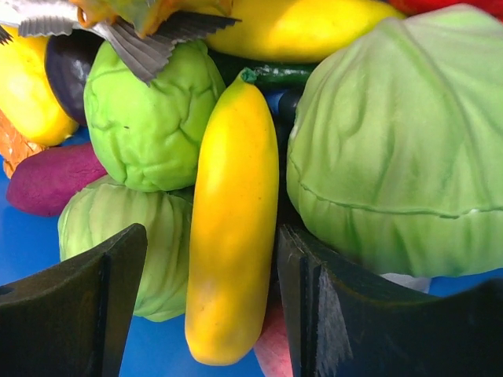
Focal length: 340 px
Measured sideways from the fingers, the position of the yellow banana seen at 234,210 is 1.0 cm to the right.
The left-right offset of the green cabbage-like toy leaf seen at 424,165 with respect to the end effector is 6.1 cm to the right.
